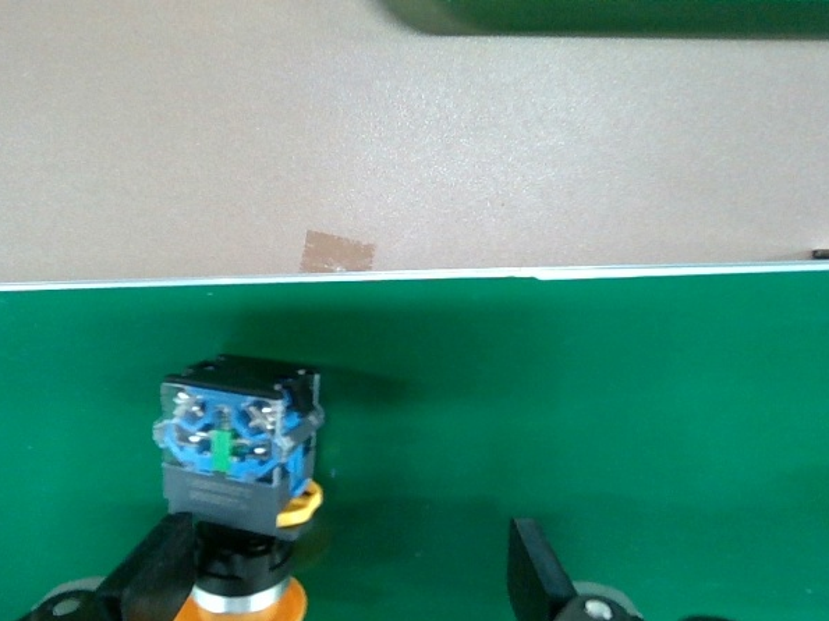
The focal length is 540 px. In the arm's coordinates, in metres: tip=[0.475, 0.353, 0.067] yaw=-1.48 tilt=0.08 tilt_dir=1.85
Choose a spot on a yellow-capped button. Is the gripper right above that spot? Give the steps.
Yellow-capped button: pixel (237, 474)
Going straight down, the gripper lands at: (356, 527)
Error right in the picture ≈ -0.028 m
Error up in the picture ≈ 0.027 m
Picture right, in the arm's axes = (cos(yaw), sin(yaw)) = (cos(-1.48), sin(-1.48)) = (0.091, -0.996)
Picture up, in the arm's axes = (-sin(yaw), cos(yaw)) = (0.996, 0.091)
Move = error right × picture right + error up × picture up = -0.028 × (0.091, -0.996) + 0.027 × (0.996, 0.091) = (0.024, 0.030) m
New position = tip + move = (0.475, 0.353) + (0.024, 0.030) = (0.499, 0.383) m
Length of the move = √(0.024² + 0.030²) = 0.038 m
Lined up (within 0.02 m)? 0.038 ≥ 0.02, so no
